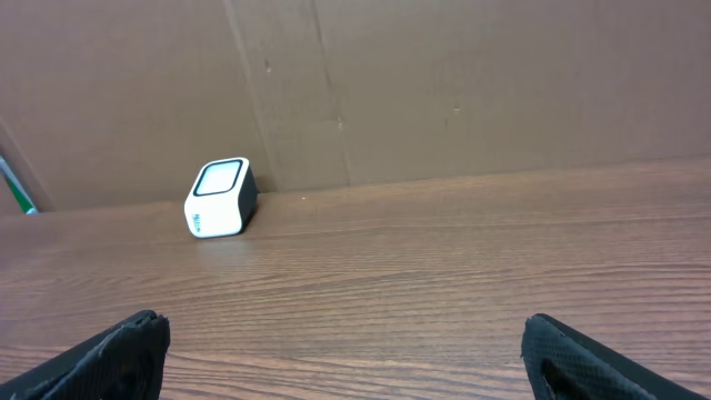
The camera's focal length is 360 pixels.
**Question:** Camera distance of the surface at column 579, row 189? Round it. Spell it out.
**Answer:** Fifty centimetres.

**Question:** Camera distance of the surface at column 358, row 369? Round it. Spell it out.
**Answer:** Thirty centimetres.

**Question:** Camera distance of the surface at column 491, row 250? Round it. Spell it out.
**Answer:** Forty-one centimetres.

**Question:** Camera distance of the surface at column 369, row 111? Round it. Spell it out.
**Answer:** Sixty centimetres.

